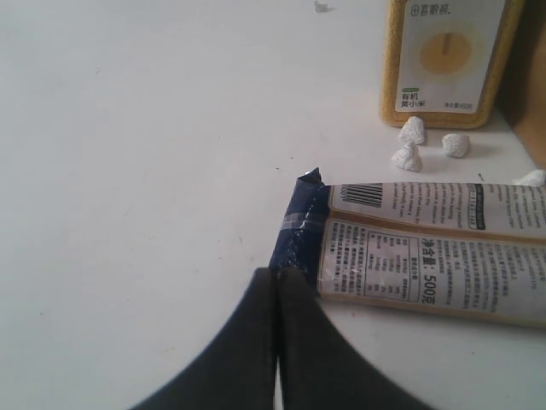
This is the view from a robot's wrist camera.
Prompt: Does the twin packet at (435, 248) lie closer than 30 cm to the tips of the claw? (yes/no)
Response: Yes.

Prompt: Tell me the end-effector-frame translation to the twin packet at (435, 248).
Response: Right: 8.2 cm, down: 3.3 cm, forward: 9.0 cm.

